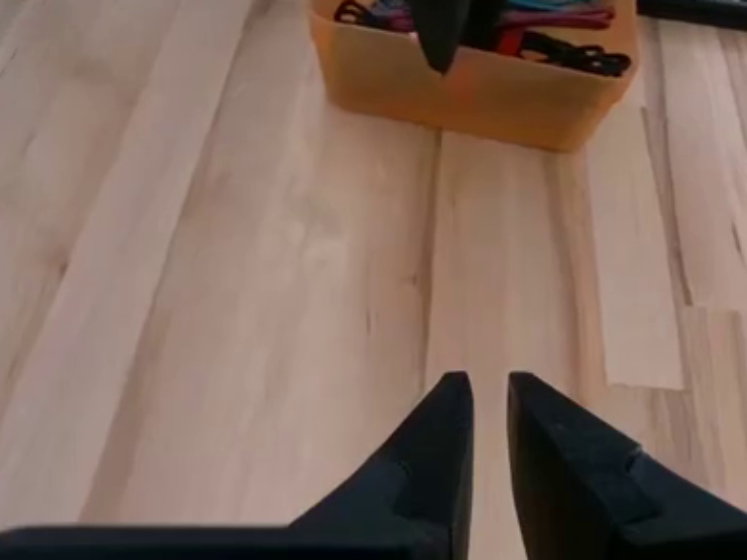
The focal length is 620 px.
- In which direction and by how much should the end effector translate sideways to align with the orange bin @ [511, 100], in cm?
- Right: 3.2 cm
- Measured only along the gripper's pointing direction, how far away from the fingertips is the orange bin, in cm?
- Approx. 27.4 cm
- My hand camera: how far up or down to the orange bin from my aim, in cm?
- Up: 3.3 cm
